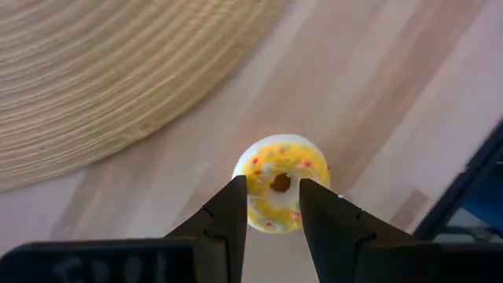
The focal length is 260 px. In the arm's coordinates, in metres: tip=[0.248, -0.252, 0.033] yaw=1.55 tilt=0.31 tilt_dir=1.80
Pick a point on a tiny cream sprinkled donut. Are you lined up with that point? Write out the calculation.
Tiny cream sprinkled donut: at (284, 159)
Going straight down, the gripper lands at: (270, 181)
Error right in the picture ≈ 0.007 m
Error up in the picture ≈ 0.009 m
Picture right, in the arm's axes = (cos(yaw), sin(yaw)) = (cos(1.55), sin(1.55)) = (0.021, 1.000)
Picture up, in the arm's axes = (-sin(yaw), cos(yaw)) = (-1.000, 0.021)
Move = error right * picture right + error up * picture up = 0.007 * (0.021, 1.000) + 0.009 * (-1.000, 0.021) = (-0.009, 0.007) m
Target = tip + move = (0.248, -0.252) + (-0.009, 0.007) = (0.239, -0.245) m
Length of the move = sqrt((-0.009)^2 + 0.007^2) = 0.011 m
Lined up (within 0.02 m)? 0.011 < 0.02, so yes
